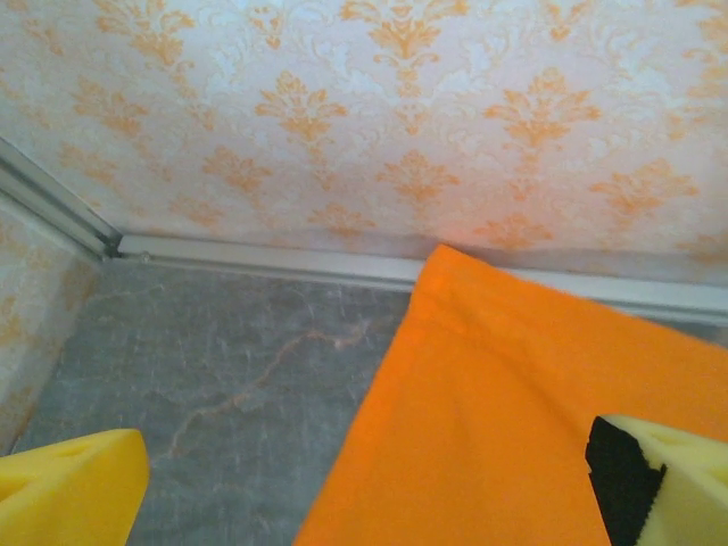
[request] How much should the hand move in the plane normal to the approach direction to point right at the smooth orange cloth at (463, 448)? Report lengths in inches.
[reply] Right 2.8 in; down 7.1 in
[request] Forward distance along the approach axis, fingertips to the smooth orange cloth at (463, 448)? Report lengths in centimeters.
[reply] ~16.5 cm
